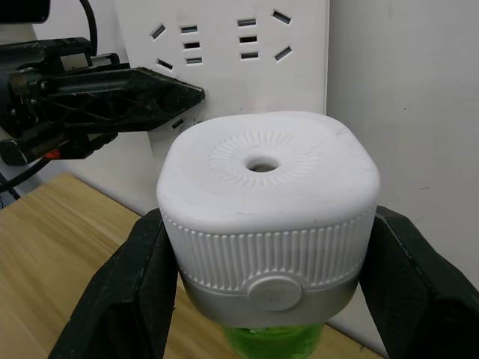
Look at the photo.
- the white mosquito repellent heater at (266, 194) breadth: 5.0 centimetres
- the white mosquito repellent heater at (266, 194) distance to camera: 6.6 centimetres
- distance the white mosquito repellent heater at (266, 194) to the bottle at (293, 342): 5.4 centimetres
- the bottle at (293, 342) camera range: 9.0 centimetres
